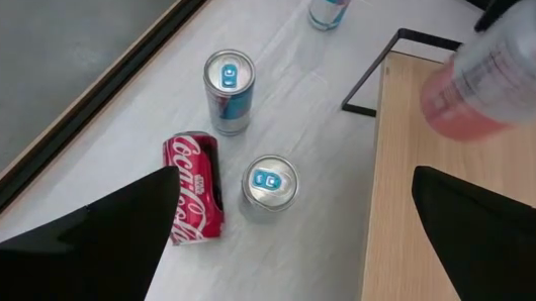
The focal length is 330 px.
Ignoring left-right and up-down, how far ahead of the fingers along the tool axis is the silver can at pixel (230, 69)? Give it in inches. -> 9.0 in
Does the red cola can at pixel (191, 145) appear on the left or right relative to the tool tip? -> left
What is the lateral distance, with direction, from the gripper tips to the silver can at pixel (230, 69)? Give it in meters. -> left: 0.044 m
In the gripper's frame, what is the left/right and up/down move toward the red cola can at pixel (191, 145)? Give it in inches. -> left: 3.6 in / down: 3.7 in
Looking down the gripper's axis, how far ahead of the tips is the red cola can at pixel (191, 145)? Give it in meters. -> 0.238 m
